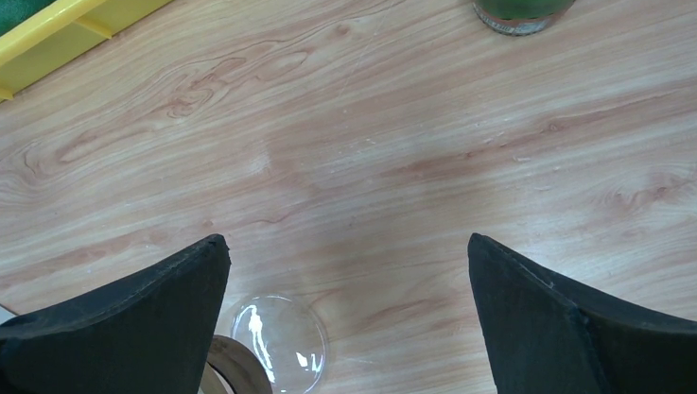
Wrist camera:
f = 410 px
Work out whether point [233, 392] or point [337, 188] is the more distant one.
(A) point [337, 188]
(B) point [233, 392]
(A)
Estimate how far point [593, 250] lies from point [483, 313] in the physical scene.
(A) 11.3 cm
(B) 16.0 cm
(C) 22.6 cm
(B)
In three-dimensional space, how far apart are point [337, 188] and point [453, 42]?
(A) 7.9 cm
(B) 4.9 cm
(C) 12.8 cm
(C)
What is the range offset of point [453, 42] behind point [483, 313]?
(A) 7.5 cm
(B) 26.2 cm
(C) 14.0 cm
(D) 4.0 cm
(C)
the camera and point [593, 250] more than 60 cm apart?
(A) Yes
(B) No
(B)
From the camera, how far is point [553, 199]?
(A) 108.8 cm
(B) 12.4 cm
(C) 52.7 cm
(D) 25.6 cm
(D)
How distant is point [357, 268] from point [553, 199]?
(A) 13.8 cm
(B) 27.0 cm
(A)
